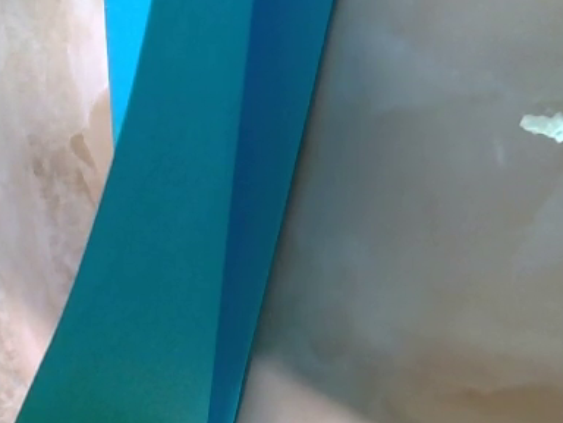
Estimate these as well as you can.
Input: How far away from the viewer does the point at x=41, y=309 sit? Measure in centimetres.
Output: That's 21.2 centimetres.
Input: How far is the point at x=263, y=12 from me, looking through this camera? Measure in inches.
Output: 3.4 inches.
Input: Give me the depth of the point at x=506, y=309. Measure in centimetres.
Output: 7.1 centimetres, roughly.
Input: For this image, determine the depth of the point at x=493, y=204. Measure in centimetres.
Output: The camera is 7.0 centimetres from the point at x=493, y=204.
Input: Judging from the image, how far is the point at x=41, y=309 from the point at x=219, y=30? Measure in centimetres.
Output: It's about 16.6 centimetres.
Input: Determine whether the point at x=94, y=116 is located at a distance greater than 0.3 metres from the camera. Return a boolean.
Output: False
